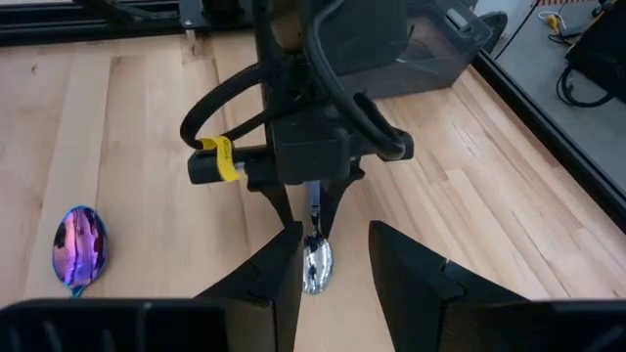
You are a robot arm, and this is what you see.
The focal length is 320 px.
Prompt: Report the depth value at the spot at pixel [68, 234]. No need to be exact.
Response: Around 0.26 metres.

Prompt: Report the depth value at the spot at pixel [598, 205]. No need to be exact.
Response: Around 0.36 metres.

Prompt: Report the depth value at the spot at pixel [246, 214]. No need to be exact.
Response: Around 0.31 metres.

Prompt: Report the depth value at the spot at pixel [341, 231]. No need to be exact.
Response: Around 0.31 metres.

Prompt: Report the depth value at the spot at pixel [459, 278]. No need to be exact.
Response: Around 0.07 metres.

